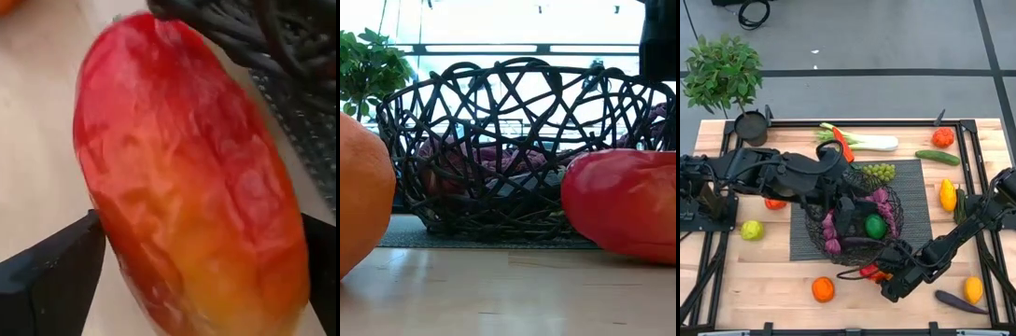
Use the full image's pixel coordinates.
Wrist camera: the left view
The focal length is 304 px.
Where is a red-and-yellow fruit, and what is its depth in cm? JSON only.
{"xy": [188, 176], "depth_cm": 7.4}
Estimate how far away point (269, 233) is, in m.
0.073
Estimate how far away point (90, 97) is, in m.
0.084
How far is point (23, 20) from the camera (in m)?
0.177
